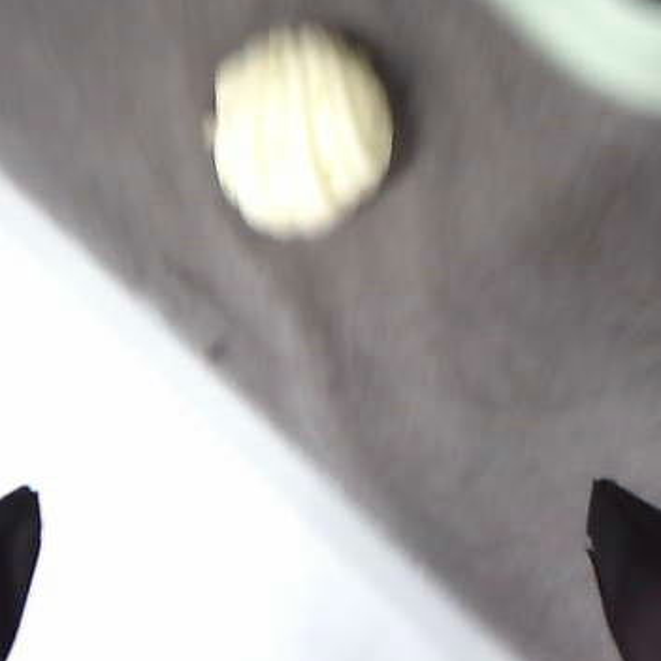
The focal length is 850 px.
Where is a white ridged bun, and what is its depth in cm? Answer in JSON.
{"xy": [302, 132], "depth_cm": 23.9}
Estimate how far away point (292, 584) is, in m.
0.297
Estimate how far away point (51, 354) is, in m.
0.292
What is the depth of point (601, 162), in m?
0.255
